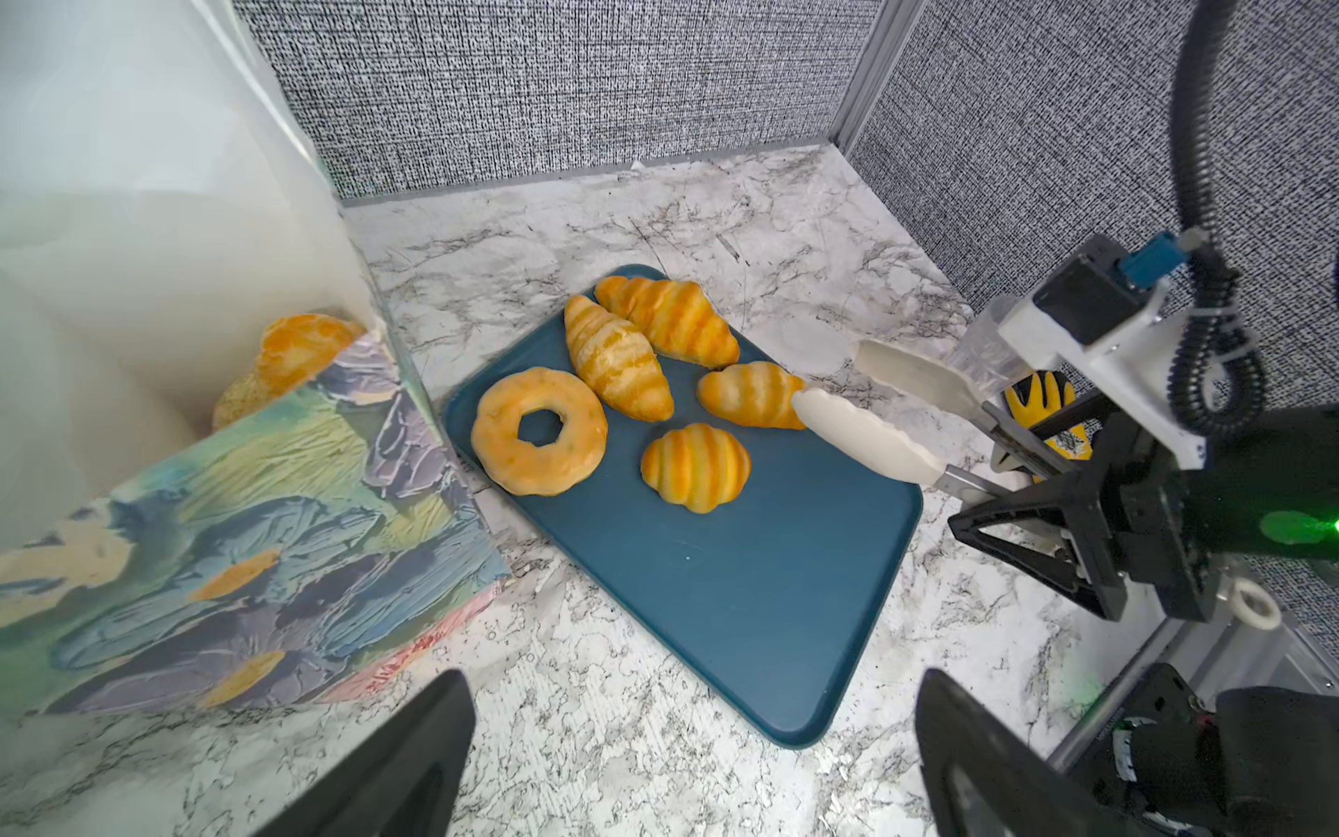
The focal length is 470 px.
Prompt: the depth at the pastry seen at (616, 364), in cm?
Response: Estimated at 39.6 centimetres.

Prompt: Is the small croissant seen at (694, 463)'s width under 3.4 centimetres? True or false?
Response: False

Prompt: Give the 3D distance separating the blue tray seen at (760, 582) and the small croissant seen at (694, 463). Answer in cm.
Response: About 10.8 centimetres.

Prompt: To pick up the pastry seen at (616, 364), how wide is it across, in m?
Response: I'd say 0.062 metres.

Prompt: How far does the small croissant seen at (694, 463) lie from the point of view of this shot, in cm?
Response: Roughly 36.6 centimetres from the viewpoint.

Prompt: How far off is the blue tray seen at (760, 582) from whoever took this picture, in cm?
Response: The blue tray seen at (760, 582) sits about 38.2 centimetres away.

